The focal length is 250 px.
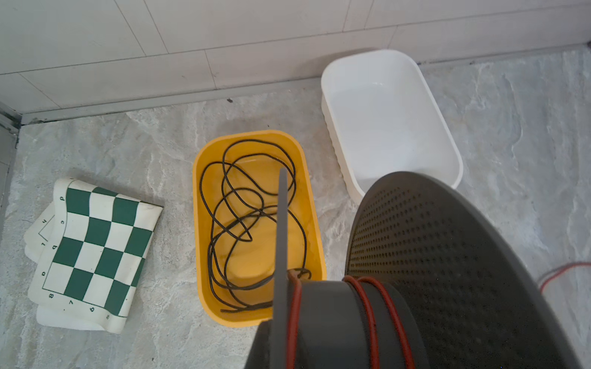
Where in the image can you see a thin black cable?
(241, 309)

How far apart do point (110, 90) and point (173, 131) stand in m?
0.147

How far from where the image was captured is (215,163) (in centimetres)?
39.2

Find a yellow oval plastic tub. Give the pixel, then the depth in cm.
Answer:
(249, 134), 37.2 cm

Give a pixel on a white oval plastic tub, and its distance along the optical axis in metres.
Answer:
[385,129], 0.464 metres

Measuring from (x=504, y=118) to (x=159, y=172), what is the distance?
622 mm

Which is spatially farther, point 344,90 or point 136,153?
point 344,90

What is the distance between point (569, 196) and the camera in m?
0.452

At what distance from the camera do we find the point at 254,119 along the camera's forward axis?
1.495 feet

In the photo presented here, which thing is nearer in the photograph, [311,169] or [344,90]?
[311,169]

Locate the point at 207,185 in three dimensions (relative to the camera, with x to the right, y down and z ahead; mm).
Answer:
(-139, 3, 382)

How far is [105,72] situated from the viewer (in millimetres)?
410

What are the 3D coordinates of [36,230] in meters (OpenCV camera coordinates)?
(-0.414, 0.068, 0.362)

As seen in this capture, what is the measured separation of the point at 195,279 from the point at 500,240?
1.223ft

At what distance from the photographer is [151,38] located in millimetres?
376

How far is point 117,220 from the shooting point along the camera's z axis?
0.363 m

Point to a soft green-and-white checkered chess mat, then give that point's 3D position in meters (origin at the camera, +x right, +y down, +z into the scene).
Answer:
(93, 246), at (-0.312, 0.089, 0.357)

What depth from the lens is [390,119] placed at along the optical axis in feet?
1.544

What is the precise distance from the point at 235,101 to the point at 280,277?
0.438 meters

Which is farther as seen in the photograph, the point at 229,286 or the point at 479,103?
the point at 479,103

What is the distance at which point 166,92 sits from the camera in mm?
474
